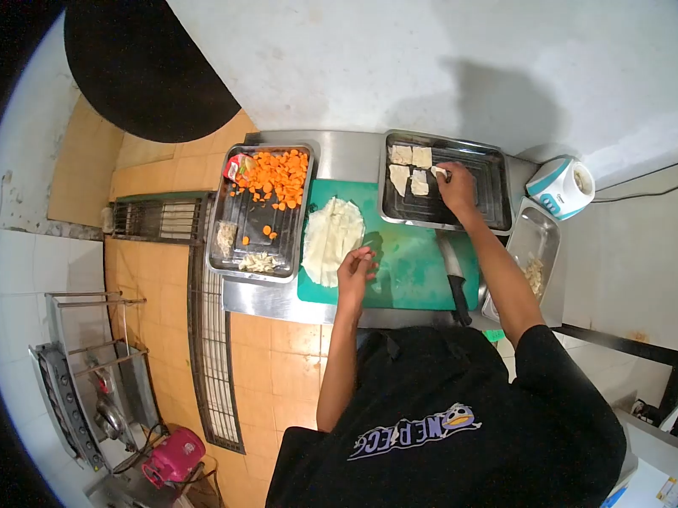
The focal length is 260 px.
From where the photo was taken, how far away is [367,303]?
1.976ft

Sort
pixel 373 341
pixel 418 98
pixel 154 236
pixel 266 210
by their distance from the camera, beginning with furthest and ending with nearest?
pixel 154 236 > pixel 266 210 > pixel 373 341 > pixel 418 98

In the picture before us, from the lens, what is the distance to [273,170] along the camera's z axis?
2.110 ft

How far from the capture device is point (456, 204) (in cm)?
50.5

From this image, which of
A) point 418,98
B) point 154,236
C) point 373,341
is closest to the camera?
point 418,98

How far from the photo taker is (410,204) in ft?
1.96

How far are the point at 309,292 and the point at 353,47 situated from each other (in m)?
0.52

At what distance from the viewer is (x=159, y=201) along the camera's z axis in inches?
55.60

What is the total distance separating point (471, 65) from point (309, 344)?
4.351 ft

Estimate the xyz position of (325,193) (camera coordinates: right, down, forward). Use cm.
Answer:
(-3.6, -14.8, 62.4)

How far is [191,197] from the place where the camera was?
1429 millimetres

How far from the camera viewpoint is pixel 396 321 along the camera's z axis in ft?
3.89

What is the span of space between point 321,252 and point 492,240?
1.227 ft

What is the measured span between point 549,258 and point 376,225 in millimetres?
496

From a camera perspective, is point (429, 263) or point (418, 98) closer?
point (418, 98)

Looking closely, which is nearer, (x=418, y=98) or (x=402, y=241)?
(x=418, y=98)

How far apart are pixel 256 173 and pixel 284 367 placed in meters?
1.13

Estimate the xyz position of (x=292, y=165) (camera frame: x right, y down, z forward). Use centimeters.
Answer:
(-12.6, -22.9, 64.1)

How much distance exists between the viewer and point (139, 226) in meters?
1.48

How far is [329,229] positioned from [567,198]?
617mm

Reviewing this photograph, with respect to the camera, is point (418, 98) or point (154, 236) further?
point (154, 236)

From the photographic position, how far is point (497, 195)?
0.57 metres

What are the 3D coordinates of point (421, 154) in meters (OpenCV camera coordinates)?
(0.203, -0.256, 0.601)
